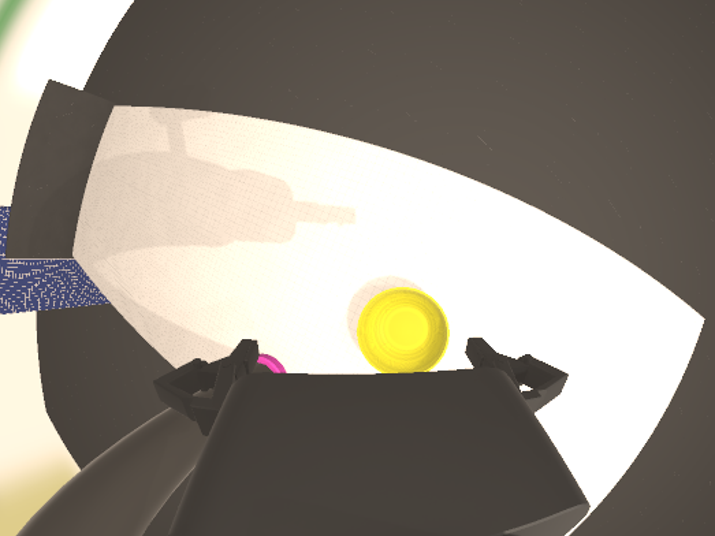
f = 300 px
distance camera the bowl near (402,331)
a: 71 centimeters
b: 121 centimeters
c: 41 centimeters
c: 41 centimeters
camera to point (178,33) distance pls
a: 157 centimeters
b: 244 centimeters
a: 157 centimeters
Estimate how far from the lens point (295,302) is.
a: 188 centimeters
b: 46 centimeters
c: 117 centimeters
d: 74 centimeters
b: 46 centimeters
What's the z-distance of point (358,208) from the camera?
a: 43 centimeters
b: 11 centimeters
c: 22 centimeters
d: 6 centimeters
a: 43 centimeters
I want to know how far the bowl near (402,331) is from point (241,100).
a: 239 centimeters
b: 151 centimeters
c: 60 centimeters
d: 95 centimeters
b: 151 centimeters
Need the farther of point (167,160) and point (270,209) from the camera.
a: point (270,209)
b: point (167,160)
b: point (167,160)
